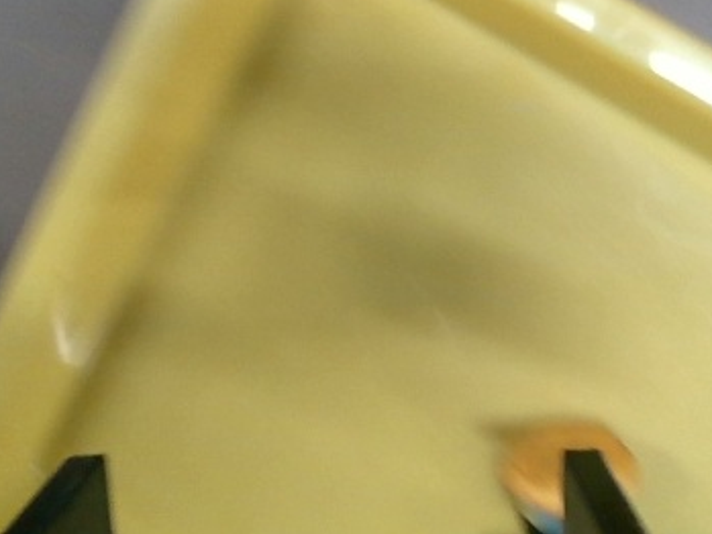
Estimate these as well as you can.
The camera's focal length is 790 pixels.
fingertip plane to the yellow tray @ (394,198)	8.0 cm
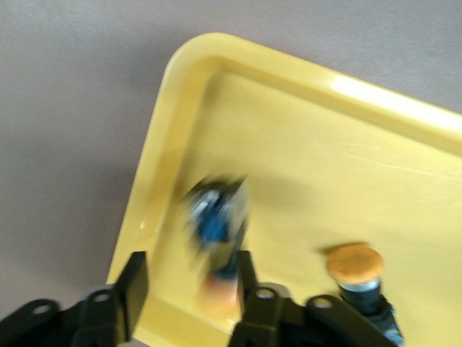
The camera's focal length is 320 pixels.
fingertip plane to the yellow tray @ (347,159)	6.5 cm
